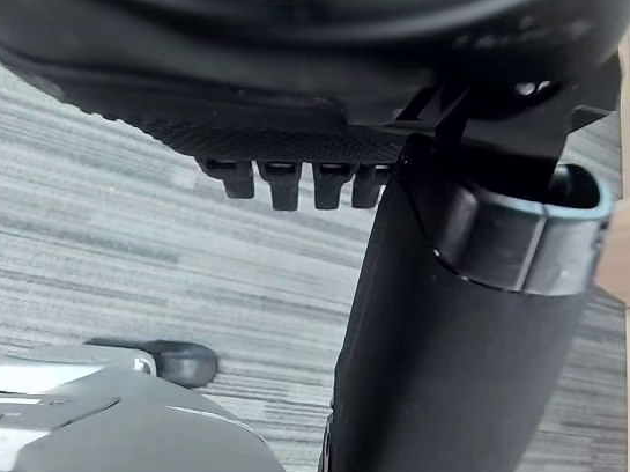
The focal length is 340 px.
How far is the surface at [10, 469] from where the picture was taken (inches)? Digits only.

3.7

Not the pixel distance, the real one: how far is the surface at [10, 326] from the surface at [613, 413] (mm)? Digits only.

1223

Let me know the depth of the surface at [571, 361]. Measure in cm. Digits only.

75.2

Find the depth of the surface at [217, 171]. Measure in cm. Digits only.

11.1

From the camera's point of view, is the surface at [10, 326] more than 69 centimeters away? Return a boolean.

False

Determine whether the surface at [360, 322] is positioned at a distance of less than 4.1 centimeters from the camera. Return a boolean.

False

